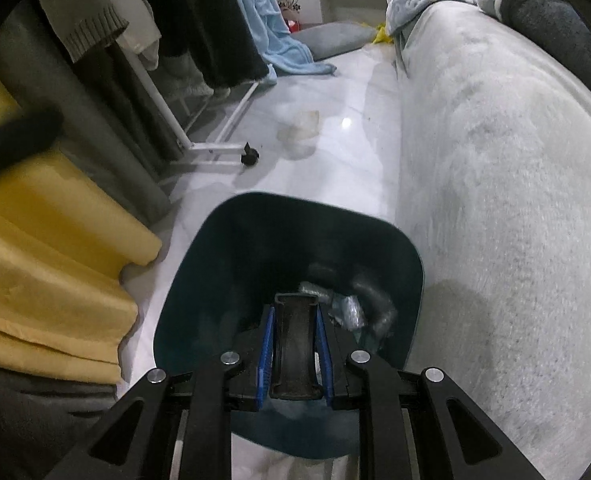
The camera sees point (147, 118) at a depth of 0.52 m.
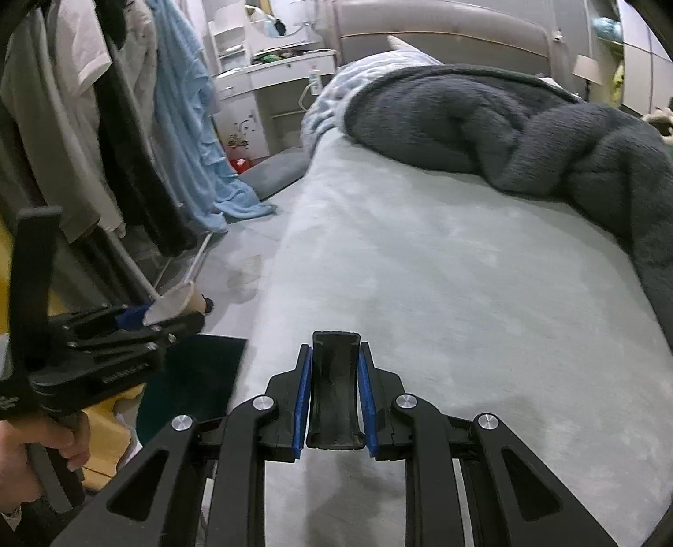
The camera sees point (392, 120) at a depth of 0.35 m.
